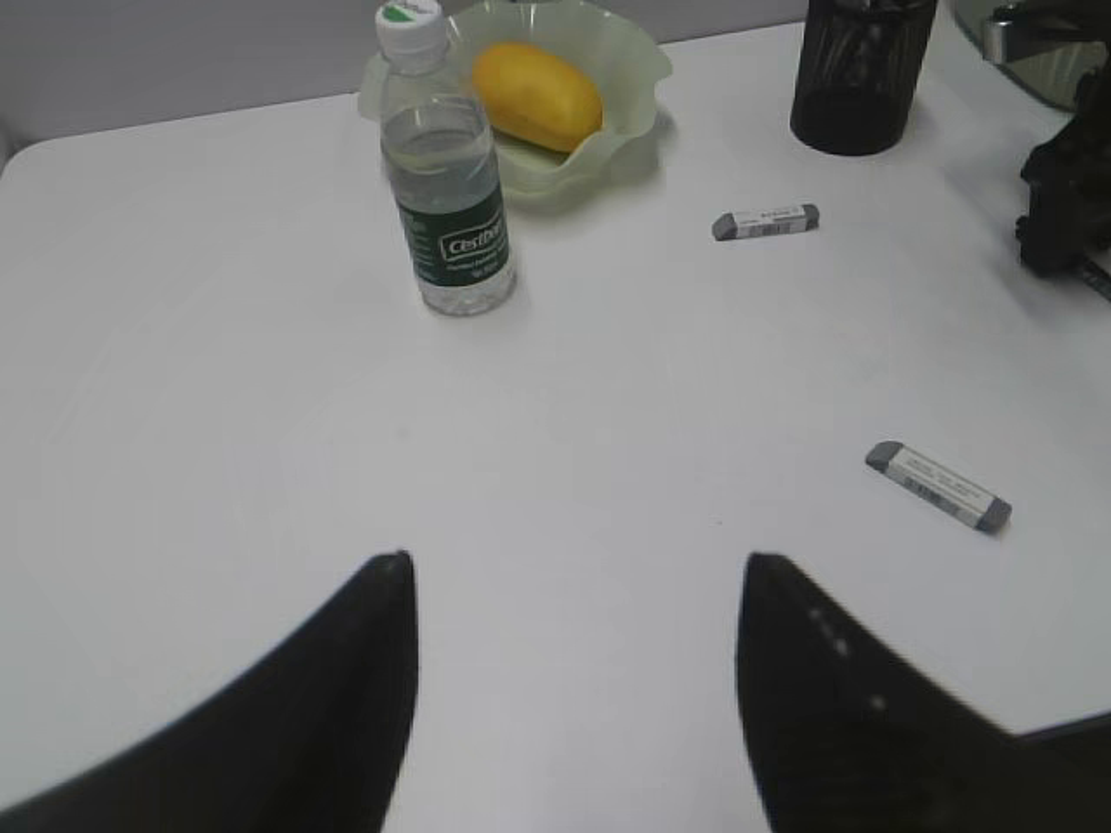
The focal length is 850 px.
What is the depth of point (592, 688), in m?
0.357
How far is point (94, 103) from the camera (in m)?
0.649
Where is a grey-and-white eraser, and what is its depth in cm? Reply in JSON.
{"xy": [915, 472], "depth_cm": 40.6}
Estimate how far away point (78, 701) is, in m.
0.365
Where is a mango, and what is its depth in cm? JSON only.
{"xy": [539, 96], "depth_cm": 57.8}
